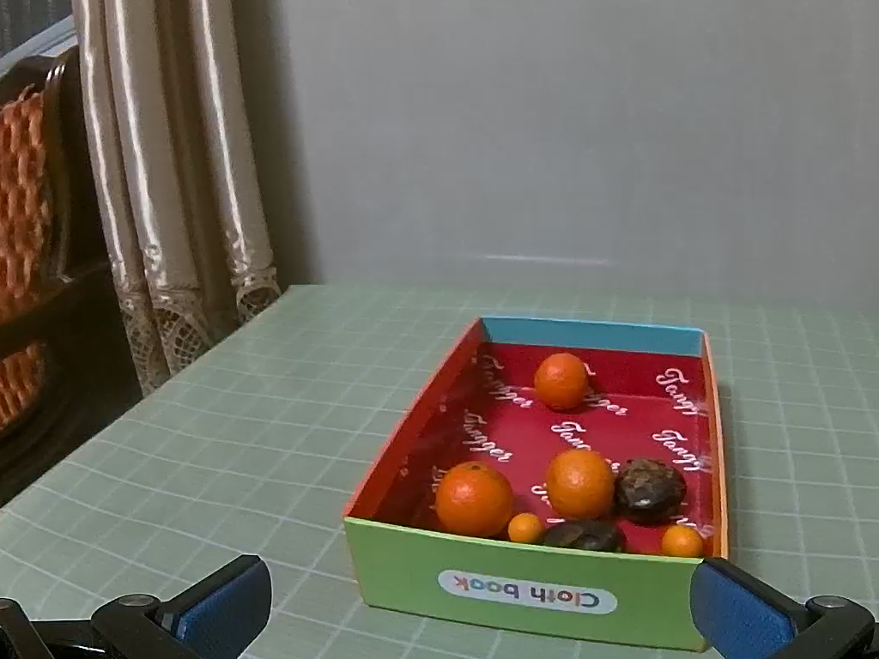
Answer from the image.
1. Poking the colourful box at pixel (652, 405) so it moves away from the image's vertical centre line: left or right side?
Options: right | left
left
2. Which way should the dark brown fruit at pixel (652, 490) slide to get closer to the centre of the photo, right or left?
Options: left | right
left
